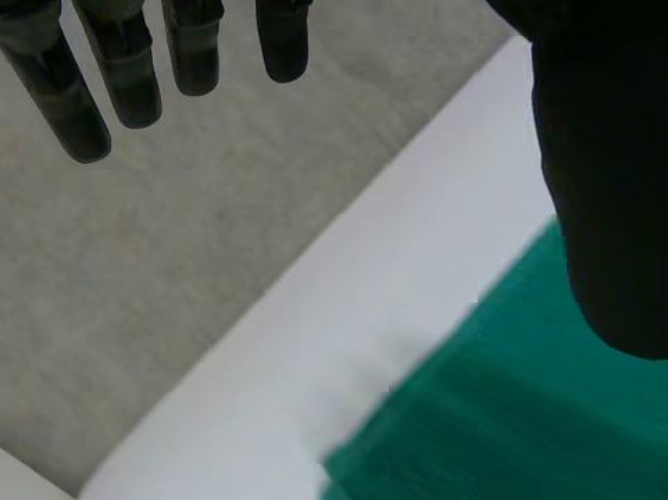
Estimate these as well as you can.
is the surface at column 206, row 246 further away than 100 cm from cam
A) Yes
B) No
B
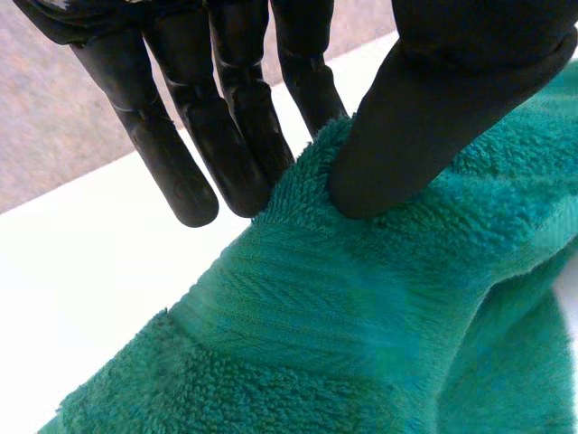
is the surface at column 0, row 136 further away than 87 cm from cam
A) Yes
B) No
B
